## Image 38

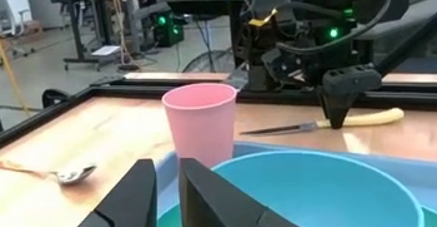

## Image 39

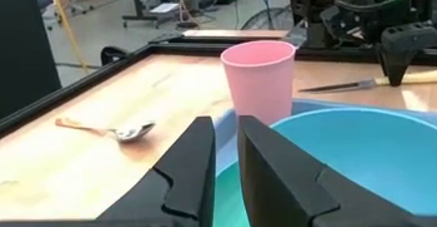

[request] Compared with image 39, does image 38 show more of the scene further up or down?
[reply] up
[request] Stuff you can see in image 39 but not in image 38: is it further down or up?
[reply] down
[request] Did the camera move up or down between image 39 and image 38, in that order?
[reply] up
